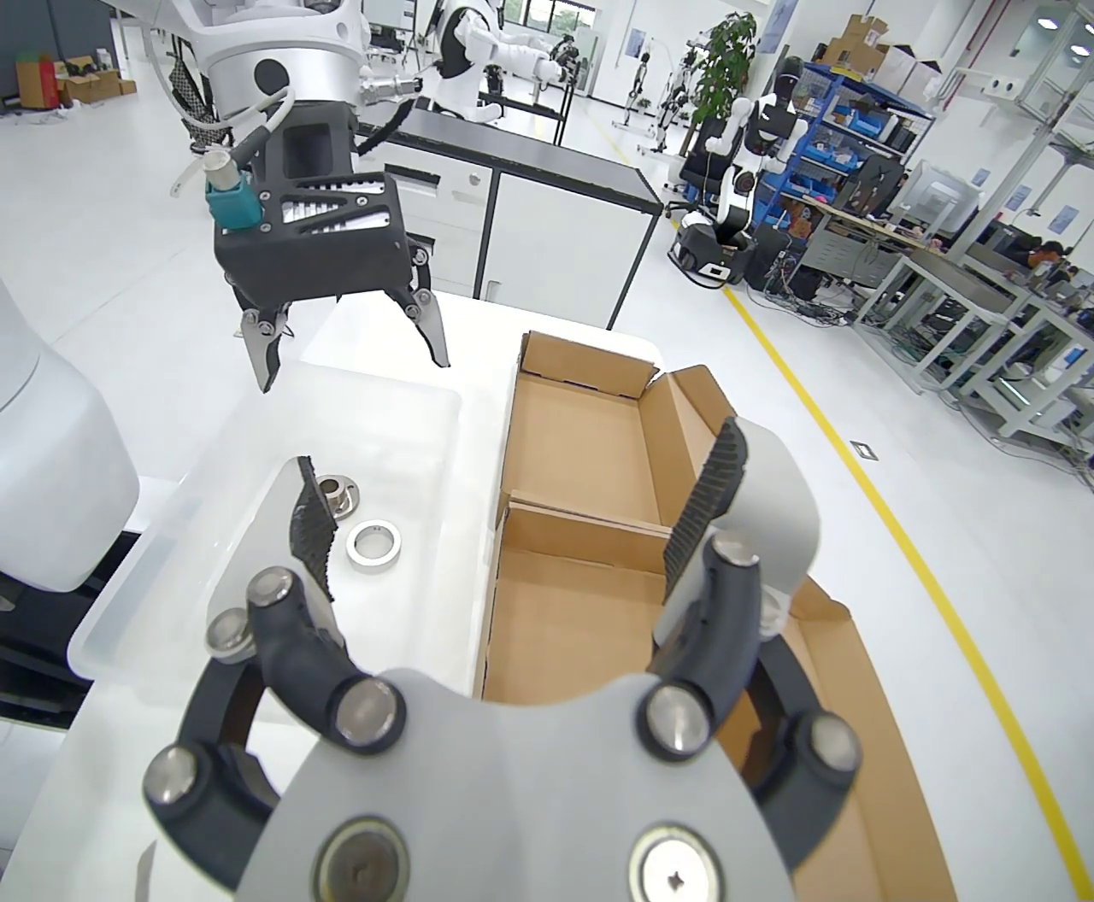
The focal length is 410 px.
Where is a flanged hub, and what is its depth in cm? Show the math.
Position in the image: (340, 494)
Edge pixels: (332, 475), (351, 513)
Size in pixels = √((351 - 332)² + (513 - 475)²) = 42 px
Physical size ≈ 4.3 cm
Distance from the camera = focal length × physical size / size in pixels = 410 × 4.3 / 42 = 42.0 cm
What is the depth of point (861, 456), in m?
2.117
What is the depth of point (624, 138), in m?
5.287
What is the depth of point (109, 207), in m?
2.298
